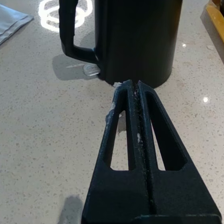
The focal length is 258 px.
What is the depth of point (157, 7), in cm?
32.3
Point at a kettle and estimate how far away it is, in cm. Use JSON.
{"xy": [138, 15], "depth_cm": 33.0}
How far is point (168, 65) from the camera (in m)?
0.426
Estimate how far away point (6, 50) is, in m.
0.500
